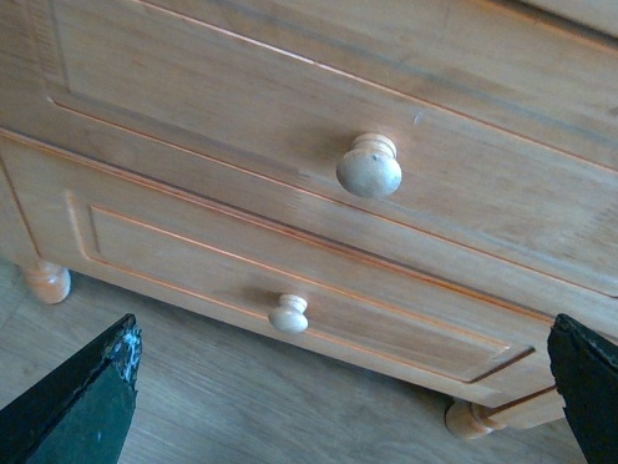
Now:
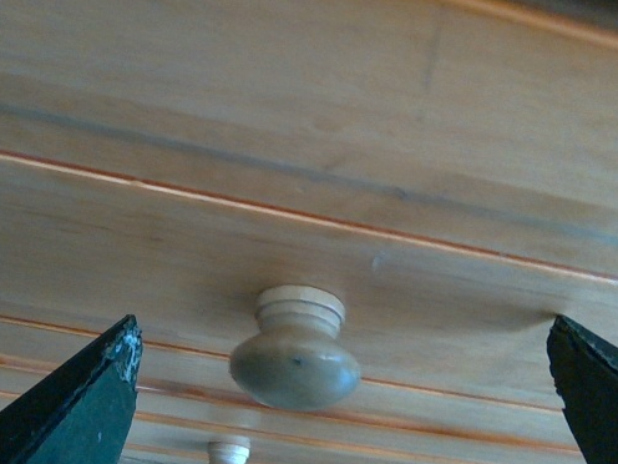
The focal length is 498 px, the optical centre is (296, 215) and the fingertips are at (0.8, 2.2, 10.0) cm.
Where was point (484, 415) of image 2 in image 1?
[469, 265]
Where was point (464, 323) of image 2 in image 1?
[458, 169]
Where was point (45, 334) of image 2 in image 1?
[218, 169]
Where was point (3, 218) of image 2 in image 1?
[243, 78]
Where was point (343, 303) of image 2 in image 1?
[396, 147]
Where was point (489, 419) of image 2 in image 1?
[472, 270]
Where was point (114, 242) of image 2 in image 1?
[291, 97]
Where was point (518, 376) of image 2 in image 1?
[488, 220]
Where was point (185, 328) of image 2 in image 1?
[305, 165]
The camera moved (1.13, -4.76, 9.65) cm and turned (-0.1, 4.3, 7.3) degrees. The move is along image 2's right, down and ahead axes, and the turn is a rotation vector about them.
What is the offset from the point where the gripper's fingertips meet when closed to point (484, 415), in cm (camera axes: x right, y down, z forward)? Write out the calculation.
Same point in image 1: (469, 265)
Lens distortion: small
With the camera's turn undone = (469, 265) rotated by (0.1, -4.3, -7.3) degrees = (433, 243)
Shift in y = 243 - 415 = -172 px
Pixels from centre = 243 - 215 = 28 px
Depth = (focal length * move down - pixels from centre * move ahead) / shift = (498 * (-4.76) - 28 * 9.65) / (-172) = (-2370.48 - 270.2) / (-172) = -2640.68 / (-172) = 15.4 cm
Right of the camera = (x - centre x) * depth / focal length = (484 - 296) * 15.4 / 498 = 5.8 cm
Down from the camera = (y - centre y) * depth / focal length = (415 - 215) * 15.4 / 498 = 6.2 cm
Offset = (right, down, depth) - fingertips = (5.8, 6.2, 15.4) - (0.8, 2.2, 10.0) = (5.0, 4.0, 5.4) cm
Would closing now pinch that exact spot? no
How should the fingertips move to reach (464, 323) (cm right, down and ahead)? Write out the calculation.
Same point in image 1: (458, 169)
Lens distortion: small
With the camera's turn undone = (458, 169) rotated by (0.1, -4.3, -7.3) degrees = (411, 152)
Shift in y = 152 - 323 = -171 px
Pixels from centre = 152 - 215 = -63 px
Depth = (focal length * move down - pixels from centre * move ahead) / shift = (498 * (-4.76) - (-63) * 9.65) / (-171) = (-2370.48 - (-607.95)) / (-171) = -1762.53 / (-171) = 10.3 cm
Right of the camera = (x - centre x) * depth / focal length = (464 - 296) * 10.3 / 498 = 3.5 cm
Down from the camera = (y - centre y) * depth / focal length = (323 - 215) * 10.3 / 498 = 2.2 cm
Offset = (right, down, depth) - fingertips = (3.5, 2.2, 10.3) - (0.8, 2.2, 10.0) = (2.7, 0.0, 0.3) cm
Would closing now pinch that exact spot? maybe
